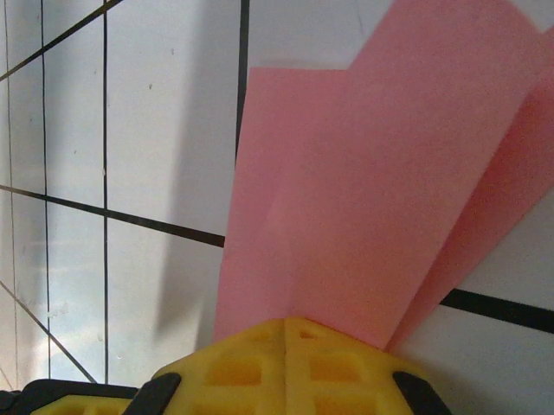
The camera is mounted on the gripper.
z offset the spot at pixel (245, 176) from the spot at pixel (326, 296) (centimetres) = 2
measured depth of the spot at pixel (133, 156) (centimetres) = 15
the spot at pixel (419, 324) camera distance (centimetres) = 7
